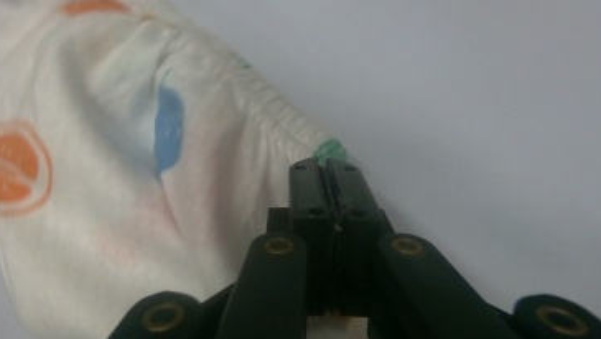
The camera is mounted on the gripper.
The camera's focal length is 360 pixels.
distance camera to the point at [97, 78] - 15 centimeters.
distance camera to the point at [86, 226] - 11 centimeters.
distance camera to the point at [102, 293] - 11 centimeters.
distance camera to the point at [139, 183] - 12 centimeters.
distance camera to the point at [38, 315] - 10 centimeters.
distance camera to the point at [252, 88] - 14 centimeters.
